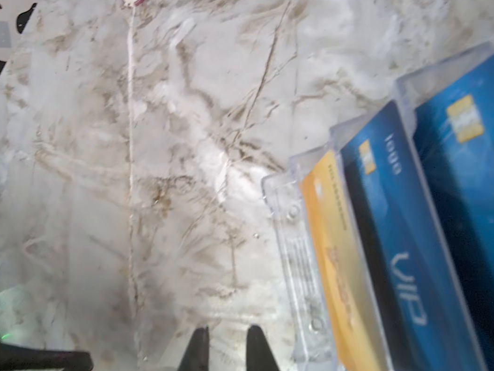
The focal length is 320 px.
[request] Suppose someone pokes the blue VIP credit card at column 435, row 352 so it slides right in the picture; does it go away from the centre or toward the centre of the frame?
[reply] away from the centre
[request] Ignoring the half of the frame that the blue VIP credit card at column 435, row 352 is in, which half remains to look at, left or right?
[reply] left
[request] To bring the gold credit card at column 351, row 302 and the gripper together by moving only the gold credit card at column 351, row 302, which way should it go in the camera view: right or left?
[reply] left
